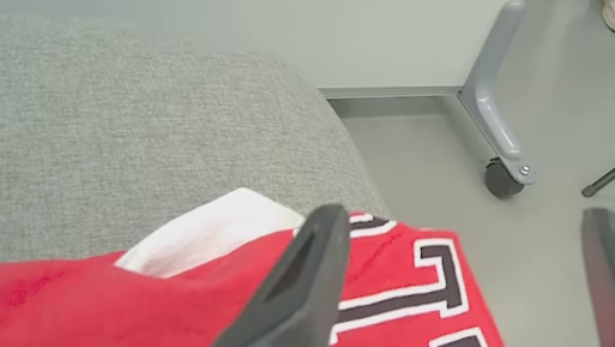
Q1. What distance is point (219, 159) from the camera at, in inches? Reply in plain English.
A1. Point (219, 159) is at a depth of 12.1 in.

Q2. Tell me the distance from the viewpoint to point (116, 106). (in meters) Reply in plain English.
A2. Along the camera's viewing axis, point (116, 106) is 0.316 m out.

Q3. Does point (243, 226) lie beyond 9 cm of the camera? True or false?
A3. true

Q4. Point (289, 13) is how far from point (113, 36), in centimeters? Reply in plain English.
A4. The vector from point (113, 36) to point (289, 13) has a length of 36.2 cm.

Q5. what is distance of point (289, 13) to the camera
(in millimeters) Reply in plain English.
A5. Point (289, 13) sits 700 mm from the camera.

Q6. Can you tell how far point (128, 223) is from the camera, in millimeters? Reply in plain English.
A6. Point (128, 223) lies at roughly 265 mm from the camera.

